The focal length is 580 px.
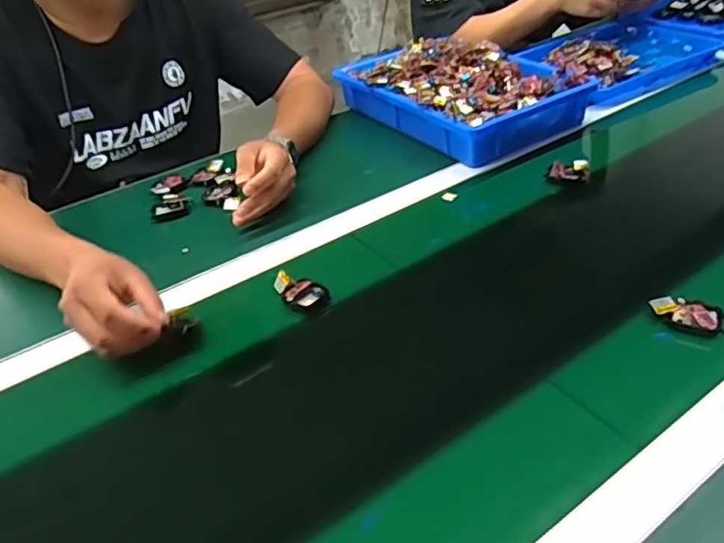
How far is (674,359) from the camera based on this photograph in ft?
1.573

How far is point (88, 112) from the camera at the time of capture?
899 mm

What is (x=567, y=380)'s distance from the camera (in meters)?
0.470

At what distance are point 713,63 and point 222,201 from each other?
2.860ft

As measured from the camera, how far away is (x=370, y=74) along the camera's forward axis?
3.063ft

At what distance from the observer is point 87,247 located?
0.611 metres

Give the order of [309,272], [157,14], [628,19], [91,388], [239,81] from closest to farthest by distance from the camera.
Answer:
[91,388]
[309,272]
[157,14]
[239,81]
[628,19]

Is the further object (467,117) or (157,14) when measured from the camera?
(157,14)

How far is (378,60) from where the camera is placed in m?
0.990

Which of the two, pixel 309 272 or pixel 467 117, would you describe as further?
pixel 467 117

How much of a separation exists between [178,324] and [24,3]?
1.844 feet

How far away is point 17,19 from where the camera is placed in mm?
814

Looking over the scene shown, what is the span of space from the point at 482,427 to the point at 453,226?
29.2 centimetres

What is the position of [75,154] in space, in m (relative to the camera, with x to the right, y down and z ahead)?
(-0.420, -0.171, 0.893)

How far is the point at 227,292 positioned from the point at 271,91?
514 mm

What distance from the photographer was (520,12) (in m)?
1.070

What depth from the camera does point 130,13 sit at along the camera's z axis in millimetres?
860

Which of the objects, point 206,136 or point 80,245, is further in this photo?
point 206,136

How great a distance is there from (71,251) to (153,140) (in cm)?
40.6

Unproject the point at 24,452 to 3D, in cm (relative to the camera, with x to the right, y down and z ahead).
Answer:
(-28.3, 15.3, 50.5)

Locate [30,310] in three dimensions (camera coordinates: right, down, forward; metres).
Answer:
(-0.416, 0.050, 0.760)

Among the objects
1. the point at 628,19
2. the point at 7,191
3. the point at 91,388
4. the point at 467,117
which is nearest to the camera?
the point at 91,388

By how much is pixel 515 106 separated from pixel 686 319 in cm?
39.6
